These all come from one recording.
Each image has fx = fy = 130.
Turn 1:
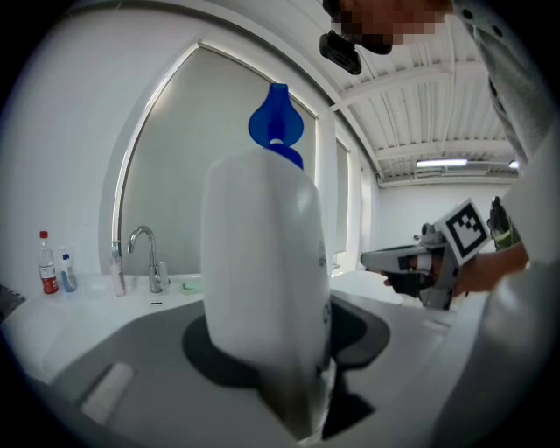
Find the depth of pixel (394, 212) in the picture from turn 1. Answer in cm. 294.1
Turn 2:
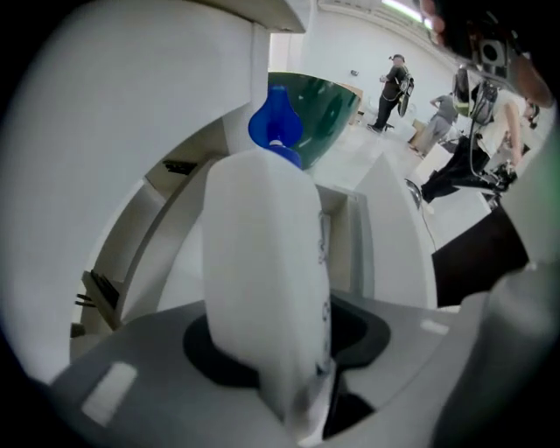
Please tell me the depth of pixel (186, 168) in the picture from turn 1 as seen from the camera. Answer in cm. 62.0
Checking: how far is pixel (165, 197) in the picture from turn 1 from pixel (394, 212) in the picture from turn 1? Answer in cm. 435.1
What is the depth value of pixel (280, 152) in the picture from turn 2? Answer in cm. 7.9
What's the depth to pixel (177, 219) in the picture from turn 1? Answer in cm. 61.0
